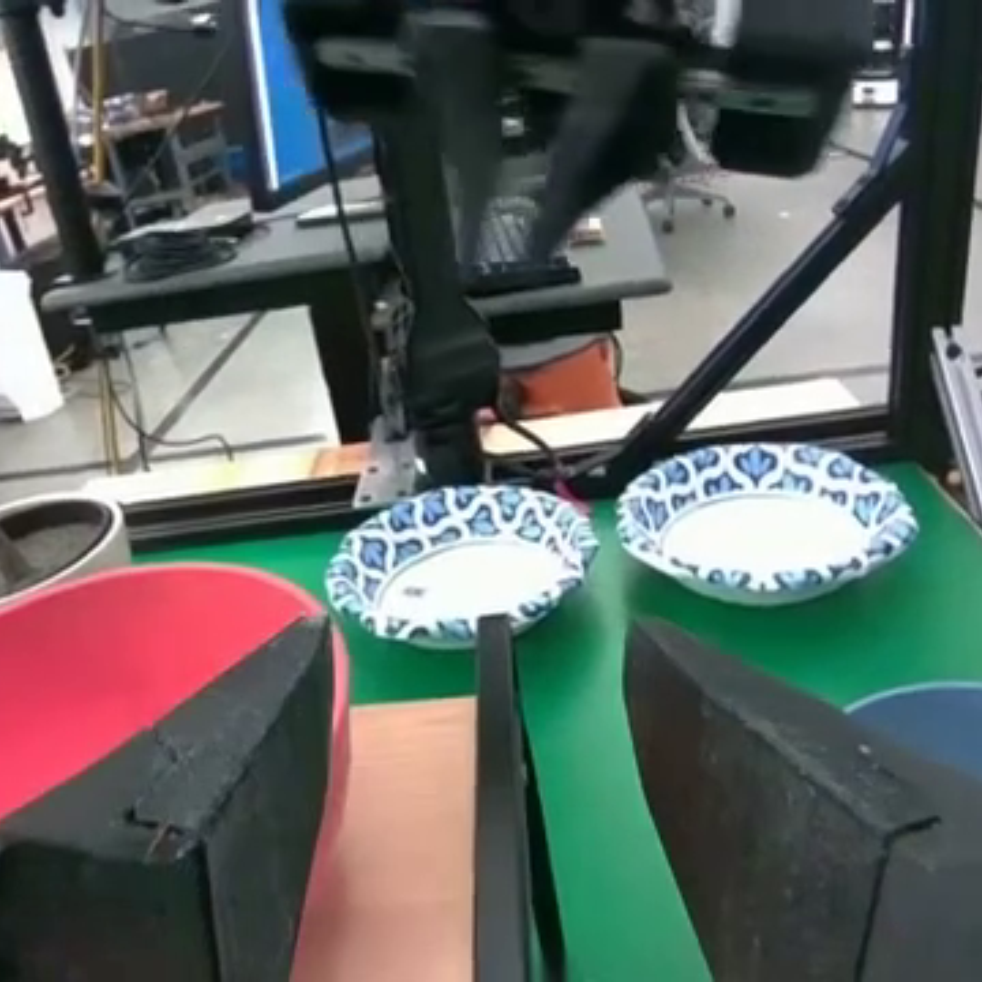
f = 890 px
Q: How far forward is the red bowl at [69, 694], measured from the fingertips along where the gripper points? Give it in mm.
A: ~147mm.
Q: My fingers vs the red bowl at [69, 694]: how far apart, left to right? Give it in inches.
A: Left: 4.6in.
